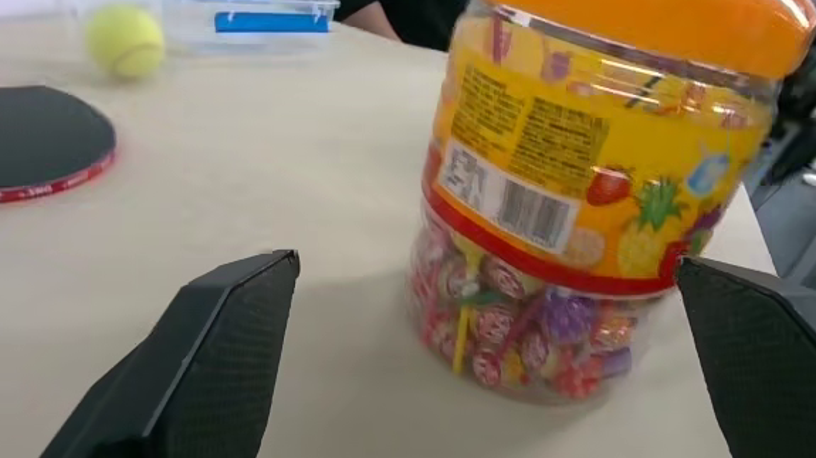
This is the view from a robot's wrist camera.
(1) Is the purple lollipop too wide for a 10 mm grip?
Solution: yes
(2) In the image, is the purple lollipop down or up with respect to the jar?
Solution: down
